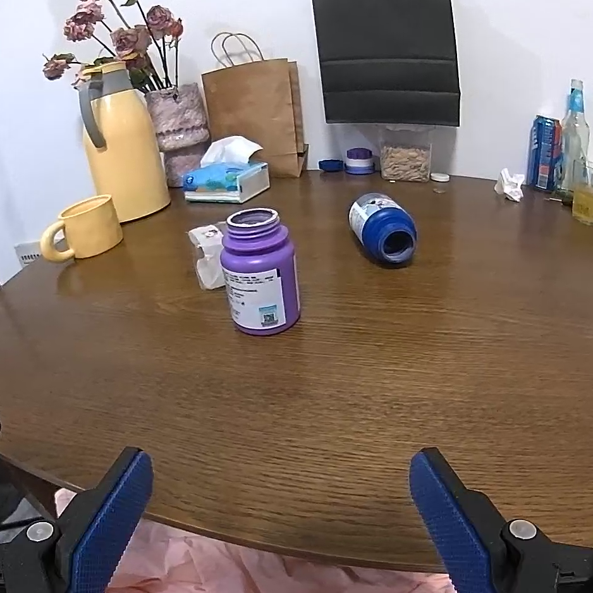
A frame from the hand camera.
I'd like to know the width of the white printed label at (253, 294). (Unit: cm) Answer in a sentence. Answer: Width-wise, the white printed label at (253, 294) comes in at 4.7 centimetres.
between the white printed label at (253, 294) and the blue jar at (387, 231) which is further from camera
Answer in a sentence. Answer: When the white printed label at (253, 294) and the blue jar at (387, 231) are compared by camera distance, the farther is the blue jar.
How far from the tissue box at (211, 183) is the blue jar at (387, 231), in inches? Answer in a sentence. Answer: Measured point to point, the blue jar at (387, 231) and the tissue box at (211, 183) are 15.5 inches apart.
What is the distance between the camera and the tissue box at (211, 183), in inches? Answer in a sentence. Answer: The tissue box at (211, 183) has a depth from the camera of 25.3 inches.
